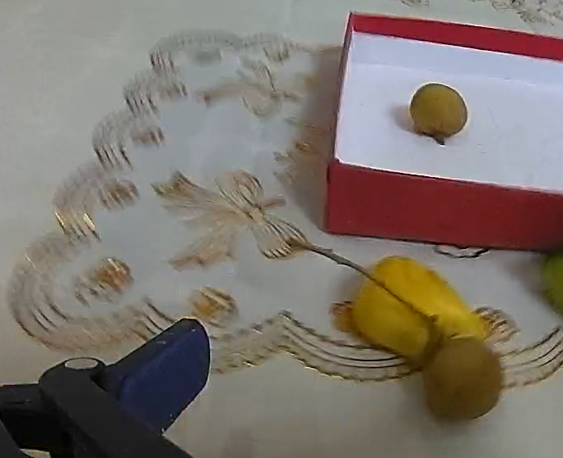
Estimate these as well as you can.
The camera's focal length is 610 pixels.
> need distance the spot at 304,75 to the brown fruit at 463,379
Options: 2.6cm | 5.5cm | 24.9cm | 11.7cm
24.9cm
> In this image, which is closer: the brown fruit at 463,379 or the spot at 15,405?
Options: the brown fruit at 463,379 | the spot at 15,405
the spot at 15,405
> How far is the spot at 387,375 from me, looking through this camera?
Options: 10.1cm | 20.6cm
20.6cm
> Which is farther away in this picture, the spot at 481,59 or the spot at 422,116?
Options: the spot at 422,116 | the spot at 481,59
the spot at 481,59
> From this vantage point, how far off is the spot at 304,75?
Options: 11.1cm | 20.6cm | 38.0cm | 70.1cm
38.0cm
